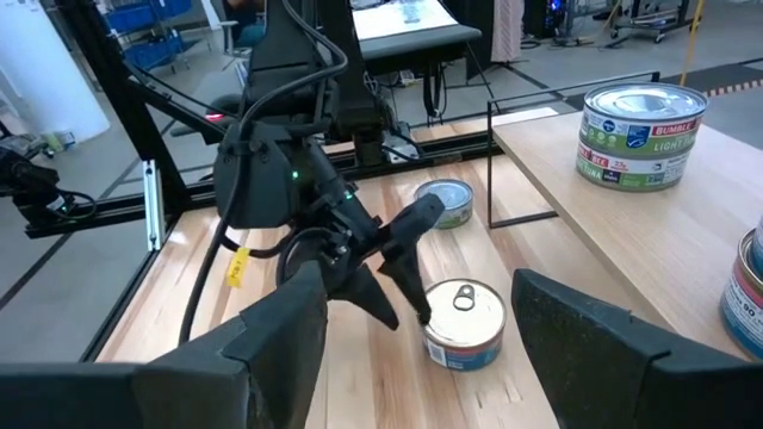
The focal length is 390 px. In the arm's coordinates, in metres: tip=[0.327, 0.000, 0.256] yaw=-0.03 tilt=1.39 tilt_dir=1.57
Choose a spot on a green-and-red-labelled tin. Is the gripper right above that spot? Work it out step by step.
Green-and-red-labelled tin: at (743, 296)
Spot straight below the gripper: below the picture
Error right in the picture ≈ 0.155 m
Error up in the picture ≈ 0.059 m
Picture right, in the arm's axes = (cos(yaw), sin(yaw)) = (cos(-0.03), sin(-0.03)) = (1.000, -0.030)
Picture up, in the arm's axes = (-sin(yaw), cos(yaw)) = (0.030, 1.000)
Move = error right × picture right + error up × picture up = 0.155 × (1.000, -0.030) + 0.059 × (0.030, 1.000) = (0.157, 0.054) m
New position = tip + move = (0.327, 0.000) + (0.157, 0.054) = (0.484, 0.054) m
Length of the move = √(0.157² + 0.054²) = 0.166 m
Lined up (within 0.02 m)? 0.166 ≥ 0.02, so no
